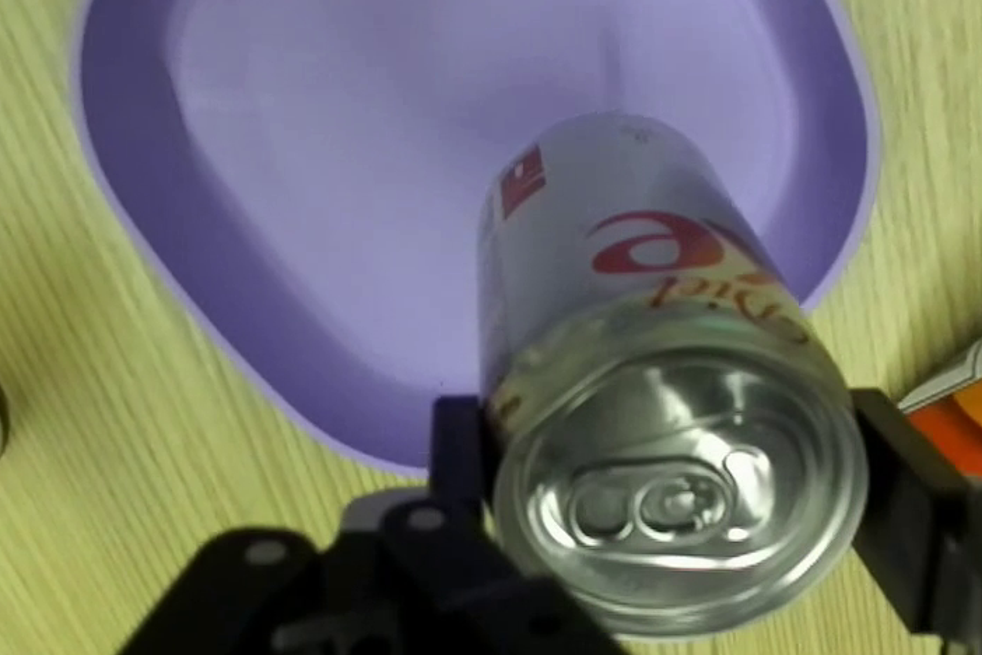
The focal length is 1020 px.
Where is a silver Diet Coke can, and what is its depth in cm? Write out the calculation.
Pixel: (683, 459)
Edge pixels: (483, 388), (830, 359)
Apparent size = √((830 - 483)² + (388 - 359)²) = 348 px
True size ≈ 5.2 cm
Depth = focal length · true size / apparent size = 1020 · 5.2 / 348 = 15.2 cm
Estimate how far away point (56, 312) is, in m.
0.324
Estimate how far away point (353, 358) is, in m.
0.321
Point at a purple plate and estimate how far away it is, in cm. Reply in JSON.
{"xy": [367, 7], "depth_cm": 27.3}
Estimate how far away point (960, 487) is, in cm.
12.9
